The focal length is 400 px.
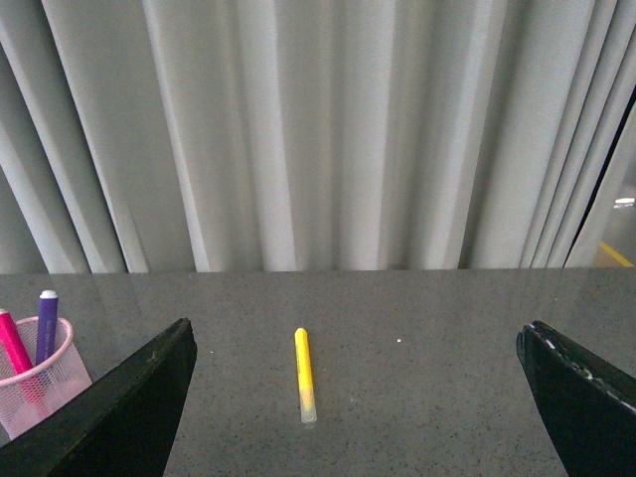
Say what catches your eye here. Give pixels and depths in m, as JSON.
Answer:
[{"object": "cup", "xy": [39, 383], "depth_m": 0.354}]

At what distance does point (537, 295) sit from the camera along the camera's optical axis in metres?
0.593

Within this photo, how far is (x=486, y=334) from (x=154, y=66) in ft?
1.916

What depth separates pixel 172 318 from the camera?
0.565 meters

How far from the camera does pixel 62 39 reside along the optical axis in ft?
1.551

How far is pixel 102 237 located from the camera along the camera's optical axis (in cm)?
63.9

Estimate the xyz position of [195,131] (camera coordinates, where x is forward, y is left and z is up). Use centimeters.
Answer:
(55.4, 17.3, 15.7)

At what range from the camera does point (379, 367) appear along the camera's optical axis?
472 mm

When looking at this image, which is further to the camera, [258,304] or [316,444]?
[258,304]

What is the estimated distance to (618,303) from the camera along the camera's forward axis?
57.0cm

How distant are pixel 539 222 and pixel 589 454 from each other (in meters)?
0.623

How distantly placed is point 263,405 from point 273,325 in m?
0.136

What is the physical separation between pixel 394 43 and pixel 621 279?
1.669 ft

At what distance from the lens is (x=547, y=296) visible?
0.590 m

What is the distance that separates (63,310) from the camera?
1.920 feet

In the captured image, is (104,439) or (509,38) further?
(509,38)

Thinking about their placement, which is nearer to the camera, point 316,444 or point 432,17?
point 316,444

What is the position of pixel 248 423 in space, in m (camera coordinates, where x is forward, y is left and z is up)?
(0.406, 0.072, -0.186)
